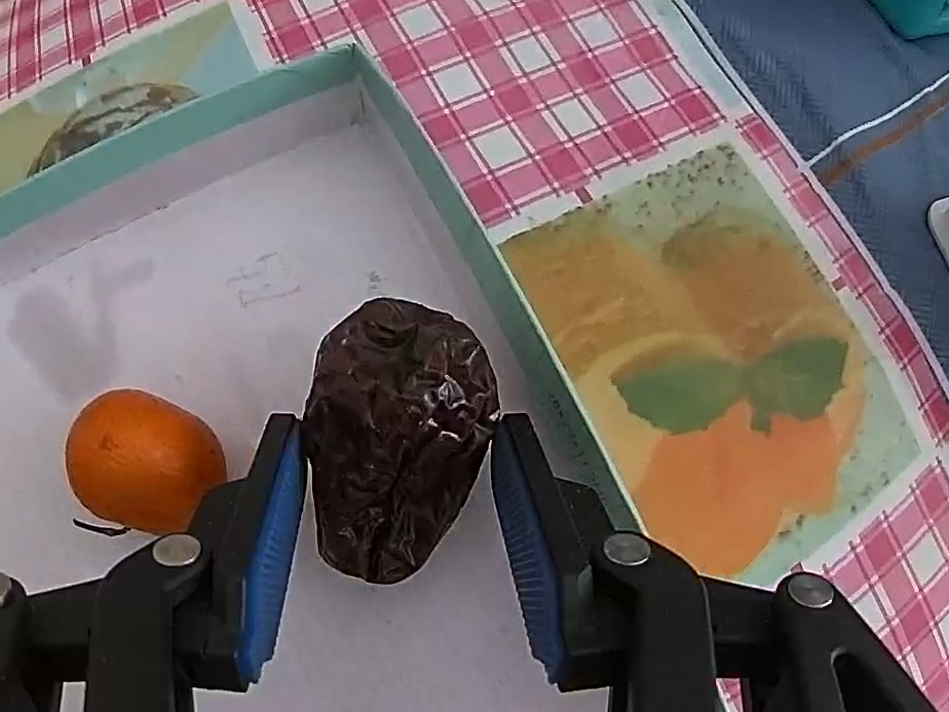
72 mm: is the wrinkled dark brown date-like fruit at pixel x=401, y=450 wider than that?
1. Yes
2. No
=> 2.
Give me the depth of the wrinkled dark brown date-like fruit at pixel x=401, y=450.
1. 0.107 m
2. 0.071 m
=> 1.
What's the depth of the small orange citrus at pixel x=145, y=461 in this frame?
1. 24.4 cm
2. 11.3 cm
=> 2.
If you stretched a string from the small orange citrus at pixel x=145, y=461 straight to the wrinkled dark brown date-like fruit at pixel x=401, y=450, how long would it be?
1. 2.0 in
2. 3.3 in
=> 1.
